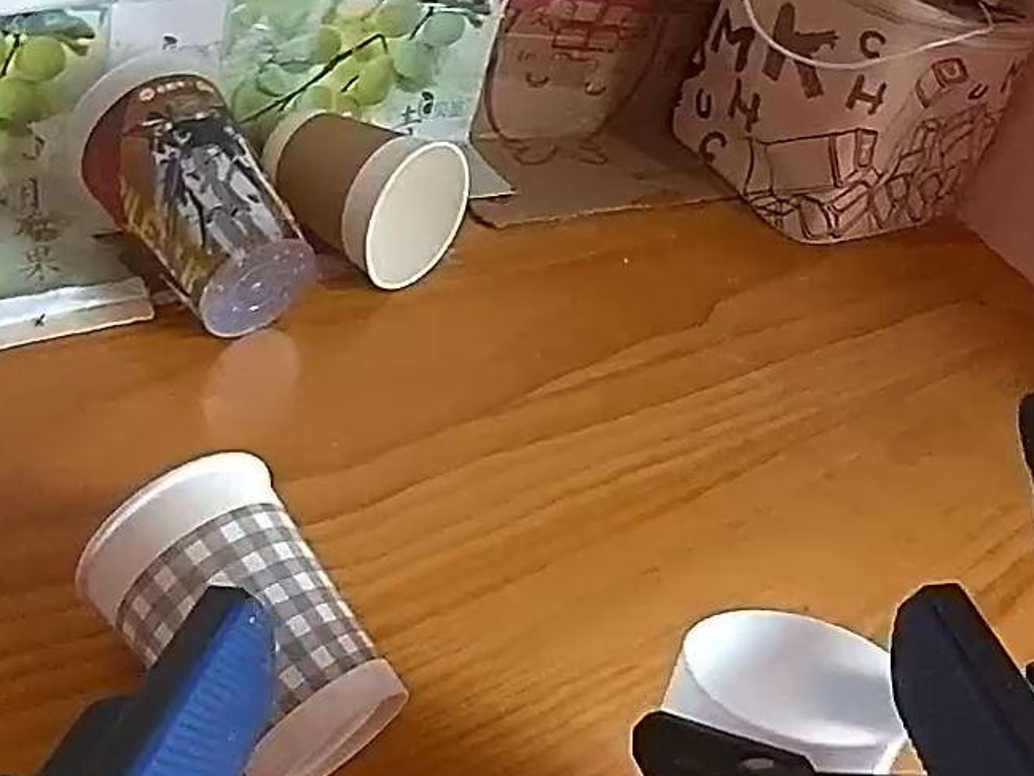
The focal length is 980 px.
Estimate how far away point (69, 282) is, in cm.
40.2
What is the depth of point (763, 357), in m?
0.51
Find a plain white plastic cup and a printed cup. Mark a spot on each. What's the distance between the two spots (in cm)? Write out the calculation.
Plain white plastic cup: at (795, 682), depth ~ 24.3 cm
Printed cup: at (372, 193), depth ~ 42.3 cm
Offset in the image plane ~ 21.4 cm
Depth offset = 42.3 - 24.3 = 18.0 cm
Straight-line distance = sqrt(offset in the image plane**2 + depth offset**2) = sqrt(21.4**2 + 18.0**2) = 28.0 cm
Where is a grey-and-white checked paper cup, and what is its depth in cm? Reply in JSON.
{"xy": [212, 525], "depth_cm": 25.9}
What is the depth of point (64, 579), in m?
0.30
